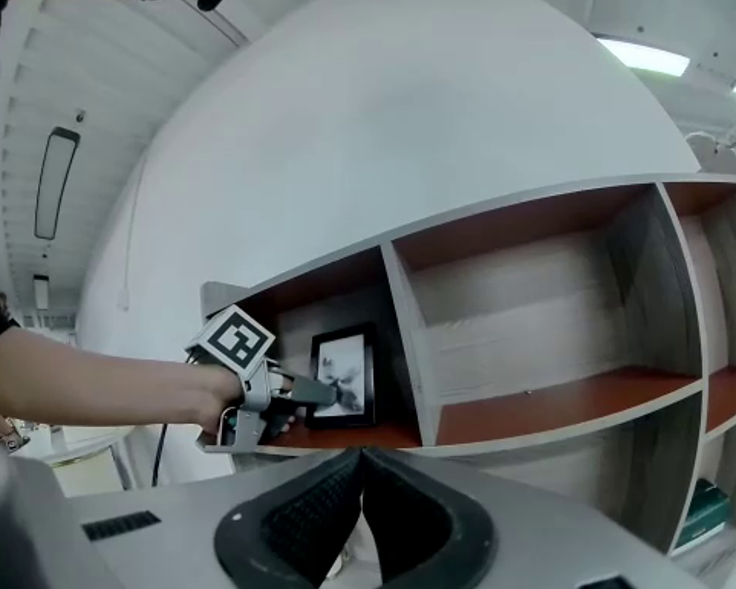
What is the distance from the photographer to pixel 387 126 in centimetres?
40.7

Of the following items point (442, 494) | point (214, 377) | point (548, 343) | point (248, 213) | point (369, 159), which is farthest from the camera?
point (248, 213)

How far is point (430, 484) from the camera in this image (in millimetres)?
61

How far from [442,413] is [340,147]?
1.661ft

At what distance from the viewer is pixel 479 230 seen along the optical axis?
0.777 ft

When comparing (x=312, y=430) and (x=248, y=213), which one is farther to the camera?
(x=248, y=213)

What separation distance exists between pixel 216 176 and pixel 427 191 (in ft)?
2.089

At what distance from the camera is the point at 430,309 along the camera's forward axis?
328mm

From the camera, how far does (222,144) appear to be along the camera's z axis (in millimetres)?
633

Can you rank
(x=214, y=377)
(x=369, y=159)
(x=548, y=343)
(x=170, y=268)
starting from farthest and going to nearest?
(x=170, y=268), (x=369, y=159), (x=548, y=343), (x=214, y=377)

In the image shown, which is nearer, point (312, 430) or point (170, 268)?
point (312, 430)

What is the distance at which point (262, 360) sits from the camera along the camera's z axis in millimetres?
236

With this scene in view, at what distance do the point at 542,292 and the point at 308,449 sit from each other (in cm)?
36.6

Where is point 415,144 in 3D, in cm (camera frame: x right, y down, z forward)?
(8.3, -26.7, 38.0)

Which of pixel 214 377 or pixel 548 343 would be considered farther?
pixel 548 343

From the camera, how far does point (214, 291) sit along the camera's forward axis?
1.158ft

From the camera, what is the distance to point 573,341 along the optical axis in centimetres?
25.1

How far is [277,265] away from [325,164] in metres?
0.226

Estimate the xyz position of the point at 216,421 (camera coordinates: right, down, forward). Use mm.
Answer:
(-166, 133, 198)

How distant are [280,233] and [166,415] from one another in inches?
15.01

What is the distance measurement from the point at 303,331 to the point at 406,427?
24.7 cm

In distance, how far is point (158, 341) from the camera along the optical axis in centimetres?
64.3

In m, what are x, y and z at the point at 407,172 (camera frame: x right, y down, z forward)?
(0.067, -0.209, 0.377)
